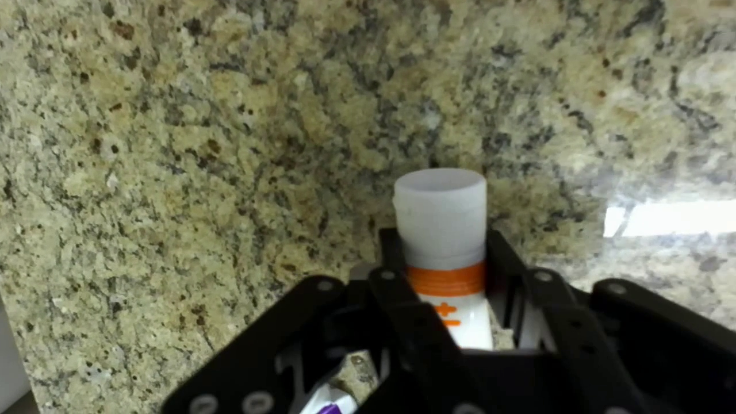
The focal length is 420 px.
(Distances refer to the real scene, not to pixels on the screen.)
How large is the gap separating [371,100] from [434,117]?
1.08 inches

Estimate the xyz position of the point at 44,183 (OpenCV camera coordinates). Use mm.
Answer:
(-180, -14, 235)

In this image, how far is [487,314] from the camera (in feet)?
0.532

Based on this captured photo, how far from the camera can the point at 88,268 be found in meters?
0.243

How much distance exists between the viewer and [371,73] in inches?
6.94

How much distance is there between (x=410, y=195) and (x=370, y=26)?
75 mm

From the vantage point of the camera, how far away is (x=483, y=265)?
0.157 metres

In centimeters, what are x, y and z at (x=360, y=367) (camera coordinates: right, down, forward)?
(-0.4, 8.0, 21.2)

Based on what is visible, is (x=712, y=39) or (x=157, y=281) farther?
(x=157, y=281)

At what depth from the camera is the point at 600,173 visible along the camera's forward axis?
0.163 meters

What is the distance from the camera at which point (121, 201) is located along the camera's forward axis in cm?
22.5

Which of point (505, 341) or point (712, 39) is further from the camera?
point (505, 341)

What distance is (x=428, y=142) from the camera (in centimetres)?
17.7

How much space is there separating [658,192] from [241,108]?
176 mm

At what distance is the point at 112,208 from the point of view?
0.748ft

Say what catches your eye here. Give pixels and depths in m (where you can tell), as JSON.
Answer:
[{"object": "cap", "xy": [442, 222], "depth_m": 0.146}, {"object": "orange band", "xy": [445, 283]}]

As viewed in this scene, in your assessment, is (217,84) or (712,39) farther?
(217,84)

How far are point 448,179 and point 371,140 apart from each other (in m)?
0.044
